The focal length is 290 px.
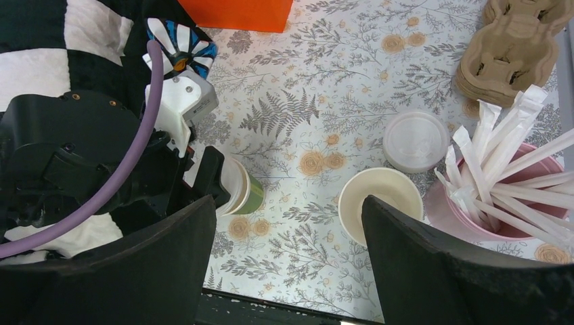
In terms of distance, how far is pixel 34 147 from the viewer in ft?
0.54

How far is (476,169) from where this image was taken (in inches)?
11.82

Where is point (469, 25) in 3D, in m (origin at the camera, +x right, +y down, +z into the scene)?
(0.312, -0.244, 0.503)

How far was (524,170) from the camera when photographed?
323 millimetres

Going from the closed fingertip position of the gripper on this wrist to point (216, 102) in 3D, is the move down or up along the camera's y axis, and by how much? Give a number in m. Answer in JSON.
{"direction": "up", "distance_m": 0.080}

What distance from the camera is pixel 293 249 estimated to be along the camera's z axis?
0.49 metres

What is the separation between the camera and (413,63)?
512mm

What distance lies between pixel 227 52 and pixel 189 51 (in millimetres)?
79

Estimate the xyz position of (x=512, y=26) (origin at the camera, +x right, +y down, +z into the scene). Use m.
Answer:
(0.315, -0.197, 0.409)

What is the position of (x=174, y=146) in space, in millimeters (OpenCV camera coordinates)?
(-112, -19, 283)

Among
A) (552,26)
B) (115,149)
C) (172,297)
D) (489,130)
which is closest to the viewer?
(172,297)

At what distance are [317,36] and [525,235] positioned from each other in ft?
1.54

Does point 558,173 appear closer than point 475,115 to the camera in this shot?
Yes

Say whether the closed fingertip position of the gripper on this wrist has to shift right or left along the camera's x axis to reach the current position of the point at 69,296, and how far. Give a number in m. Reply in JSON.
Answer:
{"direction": "left", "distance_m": 0.039}

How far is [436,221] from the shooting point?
1.403 ft

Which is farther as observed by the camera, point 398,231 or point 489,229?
point 489,229

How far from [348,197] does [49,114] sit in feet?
0.88

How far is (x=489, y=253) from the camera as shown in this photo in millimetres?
78

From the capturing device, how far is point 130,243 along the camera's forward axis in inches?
3.41

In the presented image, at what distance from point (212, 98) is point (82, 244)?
42.5cm

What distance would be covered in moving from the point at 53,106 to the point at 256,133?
0.39 metres

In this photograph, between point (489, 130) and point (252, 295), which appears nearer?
point (489, 130)

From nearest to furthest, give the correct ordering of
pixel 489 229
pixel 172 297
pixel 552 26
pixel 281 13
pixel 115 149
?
1. pixel 172 297
2. pixel 115 149
3. pixel 489 229
4. pixel 552 26
5. pixel 281 13

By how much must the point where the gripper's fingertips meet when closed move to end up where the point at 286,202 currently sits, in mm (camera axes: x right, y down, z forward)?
(-5, 45, 360)

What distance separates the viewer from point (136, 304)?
0.07m

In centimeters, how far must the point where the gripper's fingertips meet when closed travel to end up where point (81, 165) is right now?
13.5

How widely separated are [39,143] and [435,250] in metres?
0.20
